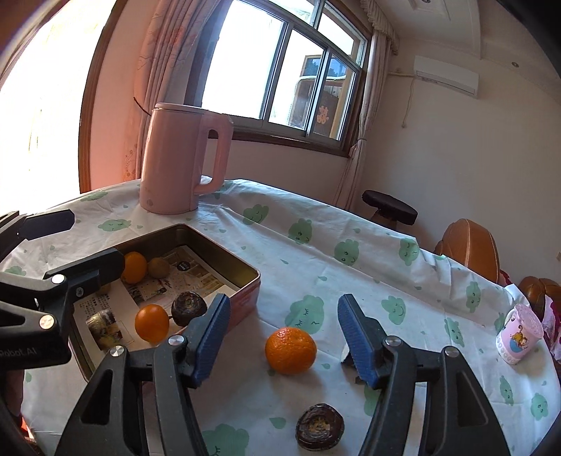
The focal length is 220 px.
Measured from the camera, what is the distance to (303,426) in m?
0.117

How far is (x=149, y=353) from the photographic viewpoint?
0.066 metres

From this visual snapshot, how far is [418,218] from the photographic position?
206.6 cm

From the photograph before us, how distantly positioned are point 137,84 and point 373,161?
94.40 inches

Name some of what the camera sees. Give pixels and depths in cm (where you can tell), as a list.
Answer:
- dark fruit [320, 426]
- loose orange [290, 350]: 16.5 cm
- small pink cup [518, 333]
- tray [245, 276]

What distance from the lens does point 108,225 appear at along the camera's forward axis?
0.970 feet

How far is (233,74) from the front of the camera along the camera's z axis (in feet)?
3.315

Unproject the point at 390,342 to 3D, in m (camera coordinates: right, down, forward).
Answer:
(0.043, 0.041, 0.072)

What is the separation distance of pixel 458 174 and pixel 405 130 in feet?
2.514

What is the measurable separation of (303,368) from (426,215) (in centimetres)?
245.2

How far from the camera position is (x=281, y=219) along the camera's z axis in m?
0.412

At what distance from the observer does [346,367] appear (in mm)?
186

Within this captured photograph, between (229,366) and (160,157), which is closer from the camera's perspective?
(229,366)

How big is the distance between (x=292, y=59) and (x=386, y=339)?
6.012 ft

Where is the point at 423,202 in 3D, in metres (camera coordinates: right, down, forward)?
(1.552, -0.430, 1.992)

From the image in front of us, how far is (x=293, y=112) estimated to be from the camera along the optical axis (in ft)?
5.034

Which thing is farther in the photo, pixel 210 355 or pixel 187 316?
pixel 187 316

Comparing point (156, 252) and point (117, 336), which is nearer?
point (117, 336)
